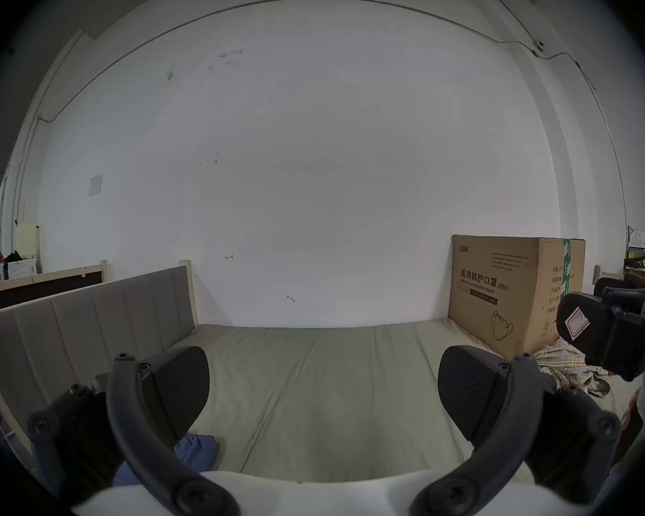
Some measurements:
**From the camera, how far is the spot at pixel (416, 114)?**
Roughly 99.4 cm.

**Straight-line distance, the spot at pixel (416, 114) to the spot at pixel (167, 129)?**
Just about 161.7 cm.

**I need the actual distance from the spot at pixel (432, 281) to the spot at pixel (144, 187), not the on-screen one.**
The distance is about 191.6 cm.

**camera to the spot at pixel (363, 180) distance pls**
Estimated at 105.1 cm.

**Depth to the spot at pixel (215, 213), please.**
The depth is 105.8 cm.

